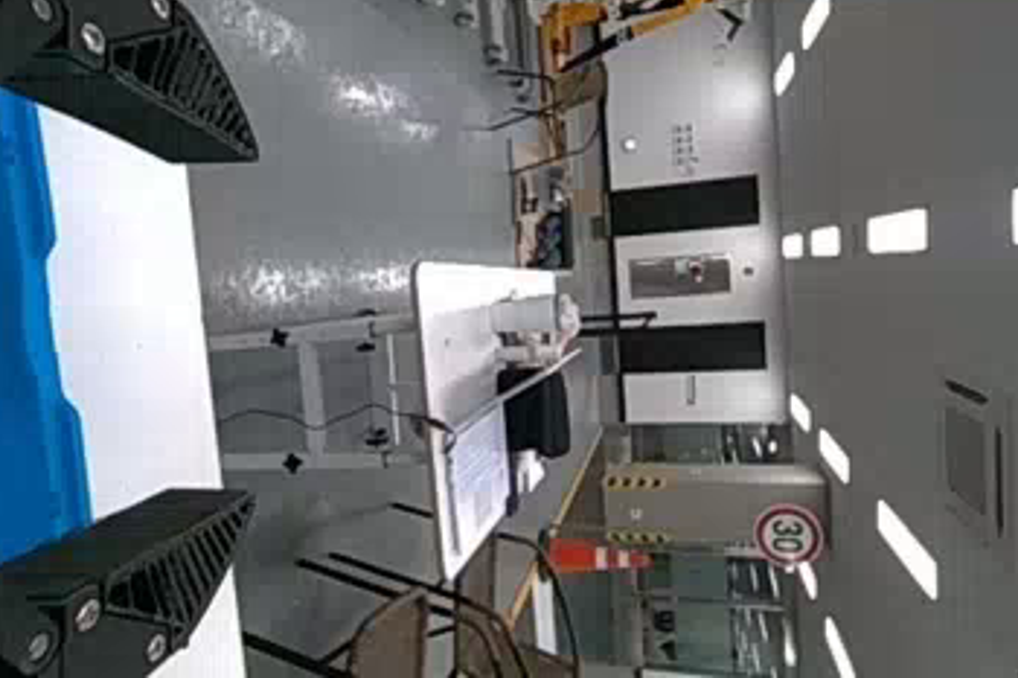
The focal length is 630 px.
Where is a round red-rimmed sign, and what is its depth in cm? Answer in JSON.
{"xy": [789, 533], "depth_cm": 447.9}
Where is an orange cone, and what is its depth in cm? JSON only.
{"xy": [580, 557], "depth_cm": 473.2}
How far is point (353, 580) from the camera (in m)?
1.843
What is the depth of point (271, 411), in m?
1.801
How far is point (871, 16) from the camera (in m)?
4.930
